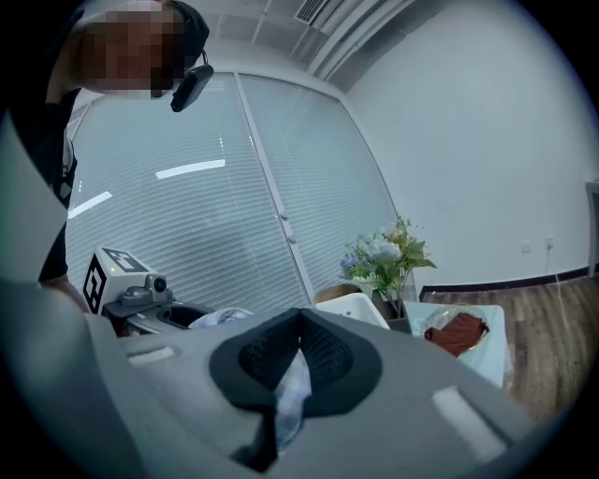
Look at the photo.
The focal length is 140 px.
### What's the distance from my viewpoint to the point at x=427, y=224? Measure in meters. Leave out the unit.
1.072

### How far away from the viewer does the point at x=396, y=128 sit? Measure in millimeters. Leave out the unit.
1039

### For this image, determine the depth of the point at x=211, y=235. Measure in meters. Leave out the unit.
0.483

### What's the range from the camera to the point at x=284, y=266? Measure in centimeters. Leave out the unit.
60.3

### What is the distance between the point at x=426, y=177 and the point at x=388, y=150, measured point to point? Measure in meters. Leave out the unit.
0.449

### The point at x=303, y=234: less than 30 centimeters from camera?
no

